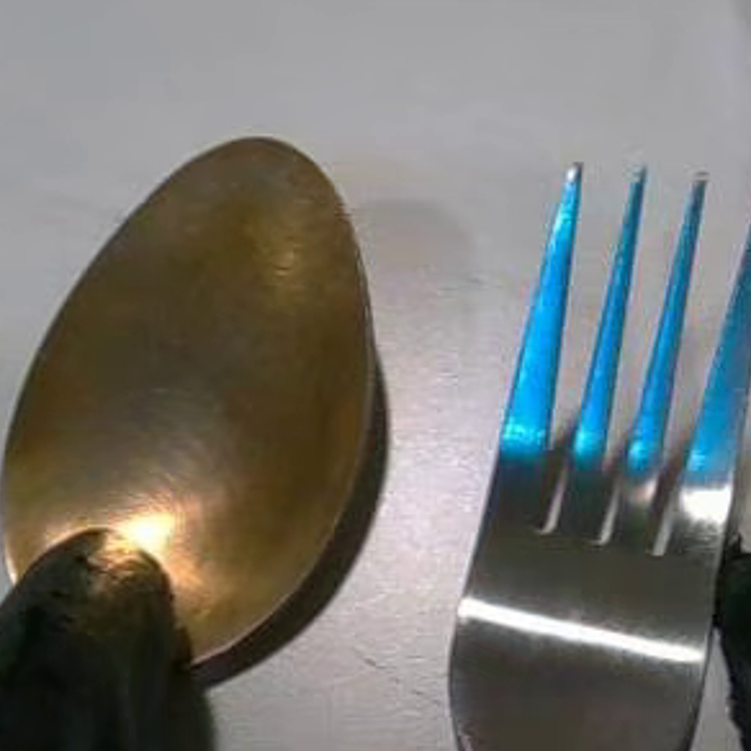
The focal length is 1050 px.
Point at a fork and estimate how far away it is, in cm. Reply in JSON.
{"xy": [585, 615], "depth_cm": 9.7}
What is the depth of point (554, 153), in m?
0.132
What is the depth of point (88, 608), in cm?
8.8
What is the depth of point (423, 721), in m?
0.103
